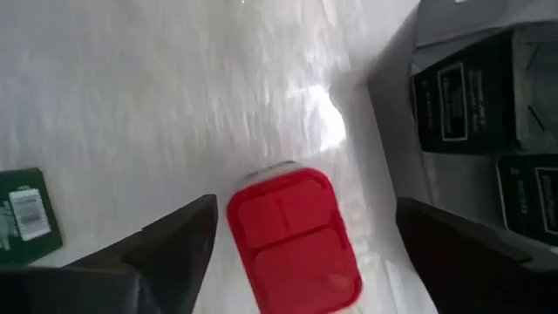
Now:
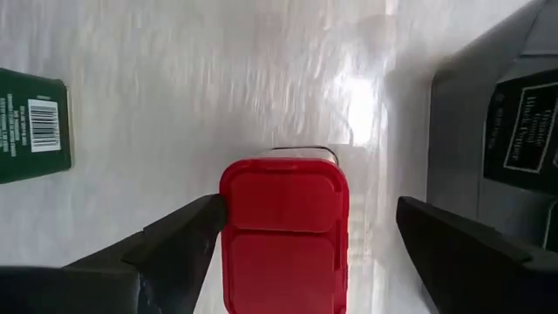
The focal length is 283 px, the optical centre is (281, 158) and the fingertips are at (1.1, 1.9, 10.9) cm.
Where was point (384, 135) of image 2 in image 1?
[341, 137]
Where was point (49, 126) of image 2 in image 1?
[34, 212]
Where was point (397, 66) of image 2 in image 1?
[335, 78]
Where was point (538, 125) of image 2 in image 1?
[456, 100]
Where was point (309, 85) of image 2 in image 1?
[263, 113]
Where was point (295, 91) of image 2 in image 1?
[252, 121]
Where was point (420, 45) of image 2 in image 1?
[349, 56]
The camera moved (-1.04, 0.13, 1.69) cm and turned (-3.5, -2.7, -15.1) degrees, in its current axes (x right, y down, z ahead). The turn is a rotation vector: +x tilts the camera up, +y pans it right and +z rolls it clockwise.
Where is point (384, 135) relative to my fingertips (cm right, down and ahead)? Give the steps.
In image 1: (341, 137)
Lens distortion: small
Without the rotation = (341, 137) rotated by (3.5, 2.7, 15.1) degrees = (361, 138)
Shift in x = 361 - 384 = -23 px
Pixels from centre = 361 - 281 = 80 px
Depth = (focal length · move right - pixels from centre · move ahead) / shift = (283 · (-1.04) - 80 · 1.69) / (-23) = (-294.32 - 135.2) / (-23) = -429.52 / (-23) = 18.7 cm
Right of the camera = (x - centre x) · depth / focal length = (384 - 281) · 18.7 / 283 = 6.8 cm
Down from the camera = (y - centre y) · depth / focal length = (135 - 158) · 18.7 / 283 = -1.5 cm
Offset = (right, down, depth) - fingertips = (6.8, -1.5, 18.7) - (1.1, 1.9, 10.9) = (5.7, -3.4, 7.8) cm
Is that point where the fingertips would close? no
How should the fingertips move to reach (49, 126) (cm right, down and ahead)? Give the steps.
In image 1: (34, 212)
Lens distortion: small
Without the rotation = (34, 212) rotated by (3.5, 2.7, 15.1) degrees = (54, 131)
Shift in x = 54 - 49 = 5 px, too small to triangulate
Depth by eye ≈ 17.1 cm
Right of the camera ≈ -14.3 cm
Down from the camera ≈ -2.0 cm
Offset = (right, down, depth) - fingertips = (-14.3, -2.0, 17.1) - (1.1, 1.9, 10.9) = (-15.4, -3.9, 6.2) cm
Is that point where the fingertips would close? no
